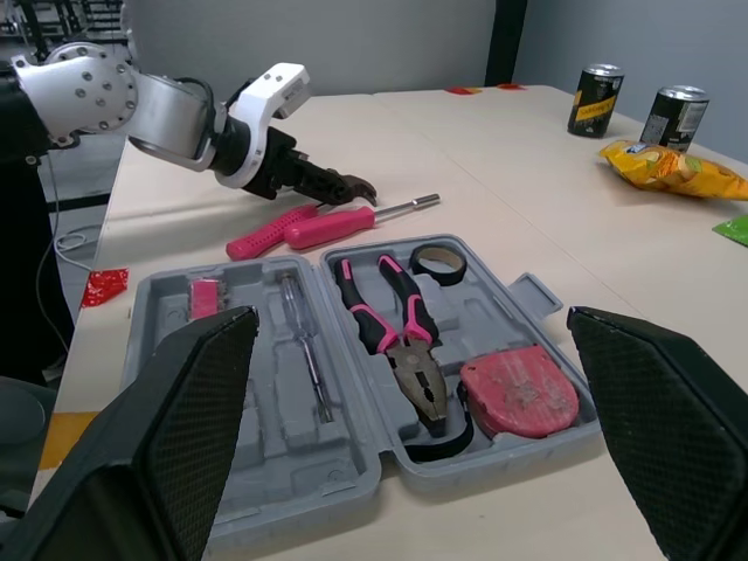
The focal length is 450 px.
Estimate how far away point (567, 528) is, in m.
0.211
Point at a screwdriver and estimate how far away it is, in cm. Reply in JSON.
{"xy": [318, 230], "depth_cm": 39.0}
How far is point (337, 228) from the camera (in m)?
0.401
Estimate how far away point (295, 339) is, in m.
0.288
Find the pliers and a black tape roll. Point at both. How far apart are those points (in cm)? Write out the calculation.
Pliers: pixel (418, 379), depth ≈ 25.8 cm
Black tape roll: pixel (433, 251), depth ≈ 36.9 cm
Difference across the image ≈ 8.2 cm
Depth difference = 36.9 - 25.8 = 11.1 cm
Total distance = sqrt(difference across the image^2 + depth difference^2) = sqrt(8.2^2 + 11.1^2) = 13.8 cm
